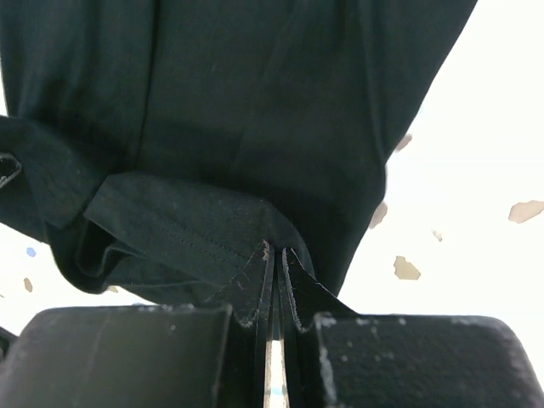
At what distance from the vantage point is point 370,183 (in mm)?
182

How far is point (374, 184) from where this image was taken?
0.597 feet

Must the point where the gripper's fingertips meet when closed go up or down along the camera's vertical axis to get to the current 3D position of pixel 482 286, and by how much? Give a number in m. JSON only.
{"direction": "down", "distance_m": 0.026}

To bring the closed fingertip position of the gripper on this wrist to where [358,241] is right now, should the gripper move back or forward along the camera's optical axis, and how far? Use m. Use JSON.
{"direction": "forward", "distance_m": 0.050}

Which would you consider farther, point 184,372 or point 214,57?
point 214,57

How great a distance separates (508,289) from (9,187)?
0.299 m

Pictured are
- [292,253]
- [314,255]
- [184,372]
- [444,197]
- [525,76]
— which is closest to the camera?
[184,372]

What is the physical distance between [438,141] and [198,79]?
0.137m

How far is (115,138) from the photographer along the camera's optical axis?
8.77 inches

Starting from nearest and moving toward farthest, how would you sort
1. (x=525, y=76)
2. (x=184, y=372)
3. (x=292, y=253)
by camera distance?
(x=184, y=372)
(x=292, y=253)
(x=525, y=76)

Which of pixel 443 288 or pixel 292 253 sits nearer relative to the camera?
pixel 292 253

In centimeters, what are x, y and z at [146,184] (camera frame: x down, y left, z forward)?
(-1.3, 6.7, 16.8)

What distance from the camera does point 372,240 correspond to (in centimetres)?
19.9

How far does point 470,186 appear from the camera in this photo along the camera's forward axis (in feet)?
0.562

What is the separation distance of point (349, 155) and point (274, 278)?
0.323 feet

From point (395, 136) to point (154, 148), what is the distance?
150mm

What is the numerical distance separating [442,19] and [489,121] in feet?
0.171

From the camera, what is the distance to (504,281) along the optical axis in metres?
0.184

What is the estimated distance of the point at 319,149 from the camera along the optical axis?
0.182 m

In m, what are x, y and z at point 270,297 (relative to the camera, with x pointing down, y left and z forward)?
(0.023, 0.002, 0.090)

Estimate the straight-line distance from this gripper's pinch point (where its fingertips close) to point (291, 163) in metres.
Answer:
0.060

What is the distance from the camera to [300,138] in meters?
0.183

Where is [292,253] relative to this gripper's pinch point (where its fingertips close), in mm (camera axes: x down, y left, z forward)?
(-1, -7, -23)

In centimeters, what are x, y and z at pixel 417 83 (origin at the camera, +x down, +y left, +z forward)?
(-5.9, -6.6, 15.7)

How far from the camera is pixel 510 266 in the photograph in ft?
0.589

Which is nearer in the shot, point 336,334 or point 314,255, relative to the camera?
point 336,334

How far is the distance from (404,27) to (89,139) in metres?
0.204
